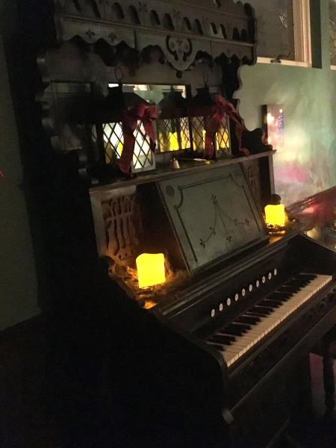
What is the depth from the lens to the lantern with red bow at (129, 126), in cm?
174.7
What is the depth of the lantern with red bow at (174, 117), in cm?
221.3
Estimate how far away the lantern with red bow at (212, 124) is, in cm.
228.5
